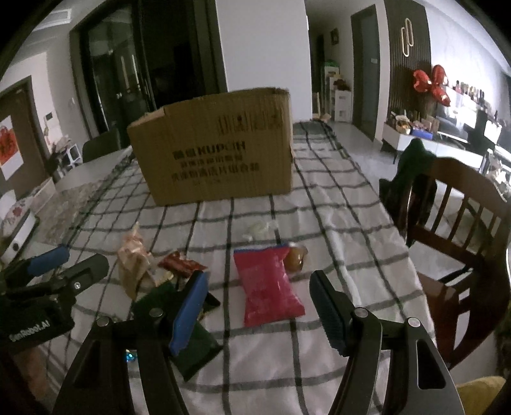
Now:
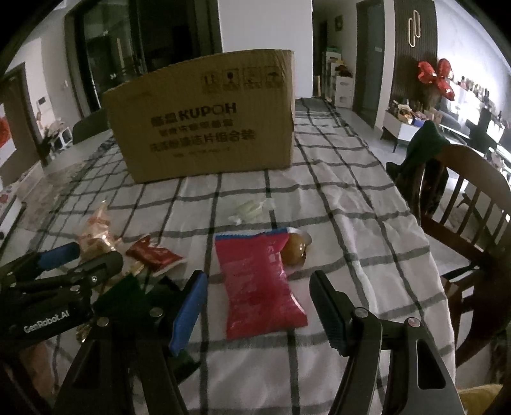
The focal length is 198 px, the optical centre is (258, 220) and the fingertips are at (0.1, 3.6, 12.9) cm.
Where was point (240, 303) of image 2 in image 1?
[254, 299]
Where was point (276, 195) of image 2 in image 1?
[279, 217]
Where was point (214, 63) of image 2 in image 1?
[226, 106]
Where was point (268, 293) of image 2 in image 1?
[274, 291]
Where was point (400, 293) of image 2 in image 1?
[381, 290]
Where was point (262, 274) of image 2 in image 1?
[270, 277]
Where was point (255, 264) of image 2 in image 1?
[264, 270]
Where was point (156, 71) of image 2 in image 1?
[172, 107]
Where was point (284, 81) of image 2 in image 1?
[283, 122]
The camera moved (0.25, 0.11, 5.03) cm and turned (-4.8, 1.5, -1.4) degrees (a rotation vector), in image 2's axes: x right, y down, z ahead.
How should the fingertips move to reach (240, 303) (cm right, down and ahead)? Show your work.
In image 1: (254, 299)
Lens distortion: small
Without the rotation = (254, 299) rotated by (4.8, -1.5, 1.4) degrees = (247, 280)
Shift in y = 280 - 303 = -23 px
Pixels from centre = 280 - 220 = 60 px
Depth = (focal length * move down - pixels from centre * move ahead) / shift = (198 * 0.11 - 60 * 5.03) / (-23) = (21.78 - 301.8) / (-23) = -280.02 / (-23) = 12.2 cm
Right of the camera: about -1.2 cm
Down from the camera: about 5.5 cm
From the fingertips = (right, down, depth) - fingertips = (-1.2, 5.5, 12.2) - (0.1, 3.6, 12.9) = (-1.3, 1.9, -0.7) cm
Between the fingers? maybe
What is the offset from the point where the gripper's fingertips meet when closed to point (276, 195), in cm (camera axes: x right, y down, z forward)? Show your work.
In image 1: (279, 217)
Lens distortion: small
Without the rotation = (279, 217) rotated by (4.8, -1.5, 1.4) degrees = (274, 201)
Shift in y = 201 - 195 = 6 px, too small to triangulate
Estimated depth: about 21.5 cm
Right of the camera = (x - centre x) * depth / focal length = (276 - 258) * 21.5 / 198 = 2.0 cm
Down from the camera = (y - centre y) * depth / focal length = (195 - 220) * 21.5 / 198 = -2.7 cm
From the fingertips = (right, down, depth) - fingertips = (2.0, -2.7, 21.5) - (0.1, 3.6, 12.9) = (1.9, -6.3, 8.6) cm
Between the fingers? no
